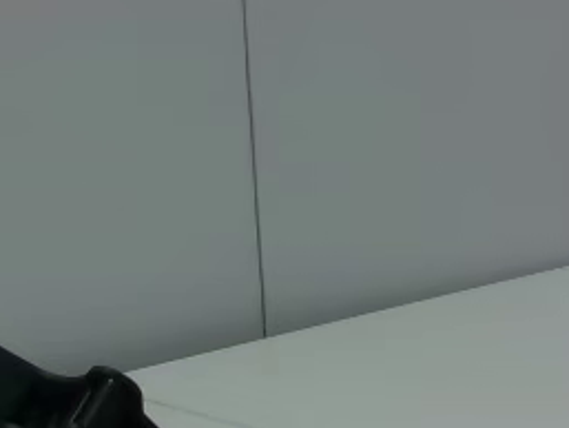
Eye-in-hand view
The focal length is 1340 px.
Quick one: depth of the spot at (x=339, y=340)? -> Around 101.0 cm
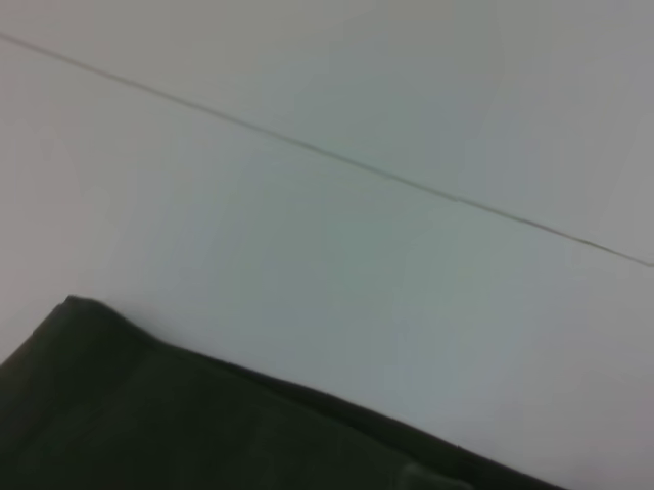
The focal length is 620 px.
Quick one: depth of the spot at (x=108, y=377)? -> Around 26.7 cm
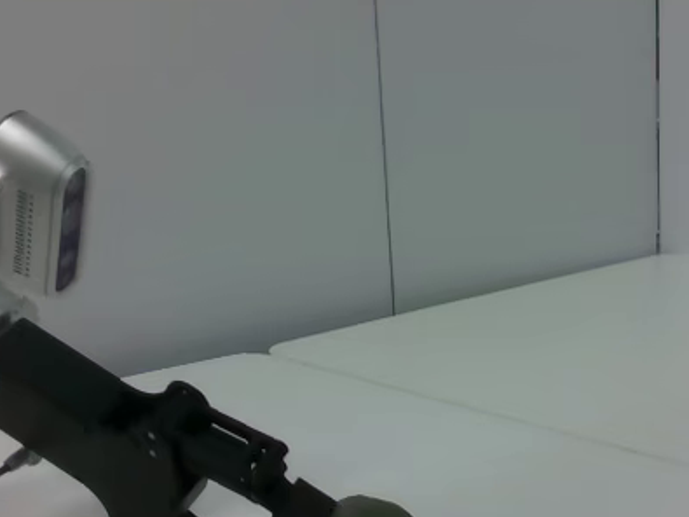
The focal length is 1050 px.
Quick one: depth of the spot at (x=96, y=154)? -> Around 90.3 cm
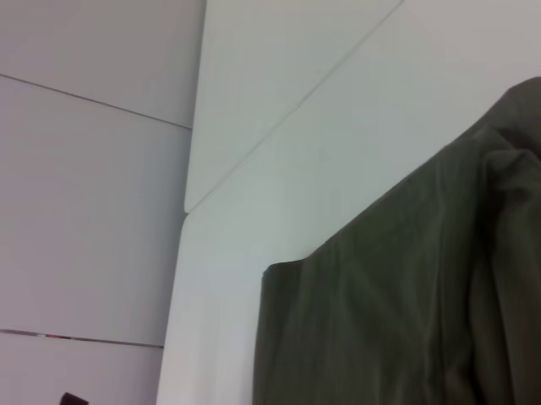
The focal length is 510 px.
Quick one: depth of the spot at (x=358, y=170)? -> Around 39.4 cm
